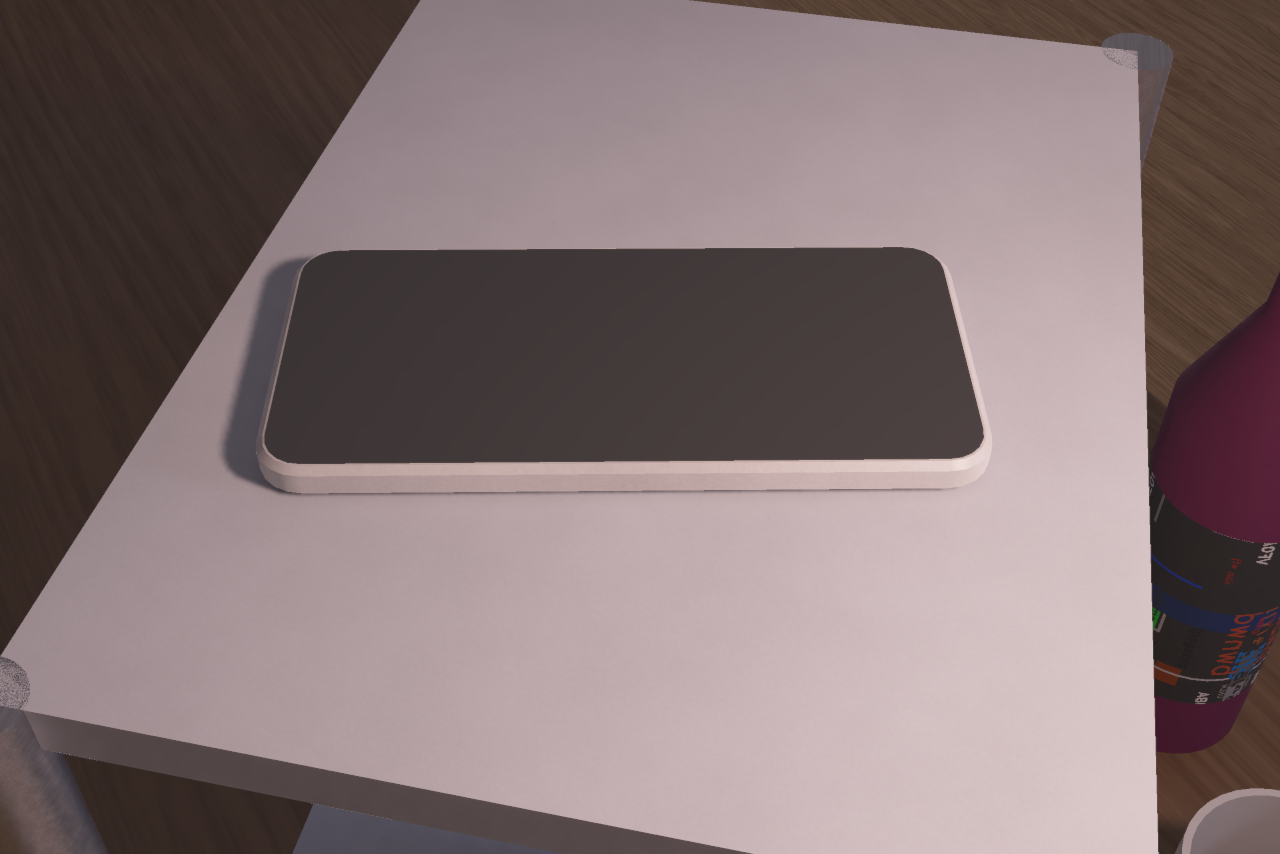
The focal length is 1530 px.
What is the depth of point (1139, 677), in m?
0.282
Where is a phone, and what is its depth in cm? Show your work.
Location: (622, 372)
Edge pixels: (272, 371), (974, 367)
Span in pixels = √((974 − 272)² + (371 − 367)²) = 702 px
Real span ≈ 15.1 cm
Distance from the camera = focal length × real span / span in pixels = 1530 × 15.1 / 702 = 32.9 cm
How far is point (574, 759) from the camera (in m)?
0.269
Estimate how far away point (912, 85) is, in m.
0.425
